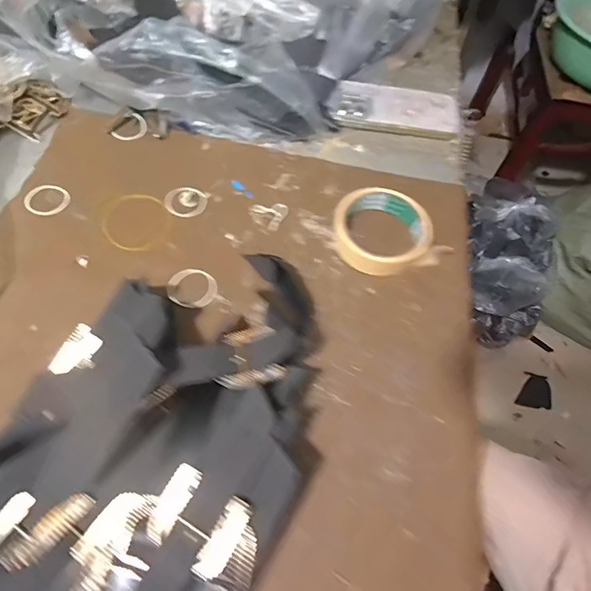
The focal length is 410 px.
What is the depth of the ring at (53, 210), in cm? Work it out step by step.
Edge pixels: (22, 200), (70, 200)
Actual size: about 4.9 cm
Size in pixels = 70 - 22 = 48 px
Distance = focal length * actual size / size in pixels = 410 * 4.9 / 48 = 41.9 cm
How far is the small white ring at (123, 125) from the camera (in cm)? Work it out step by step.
Edge pixels: (109, 128), (147, 128)
Actual size: about 4.4 cm
Size in pixels = 147 - 109 = 38 px
Distance = focal length * actual size / size in pixels = 410 * 4.4 / 38 = 47.5 cm
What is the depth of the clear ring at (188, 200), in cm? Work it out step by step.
Edge pixels: (163, 202), (207, 202)
Actual size: about 4.6 cm
Size in pixels = 207 - 163 = 44 px
Distance = focal length * actual size / size in pixels = 410 * 4.6 / 44 = 42.9 cm
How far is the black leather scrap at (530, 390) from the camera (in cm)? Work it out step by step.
Edge pixels: (532, 372), (532, 408)
Actual size: about 9.7 cm
Size in pixels = 408 - 372 = 36 px
Distance = focal length * actual size / size in pixels = 410 * 9.7 / 36 = 110.5 cm
